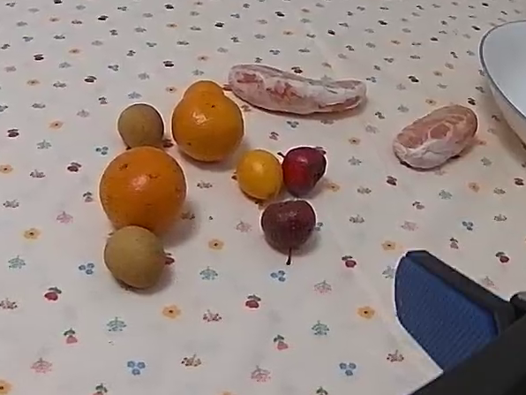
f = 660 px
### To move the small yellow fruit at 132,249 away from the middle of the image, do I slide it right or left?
Left

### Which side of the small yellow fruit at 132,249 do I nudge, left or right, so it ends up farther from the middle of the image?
Right

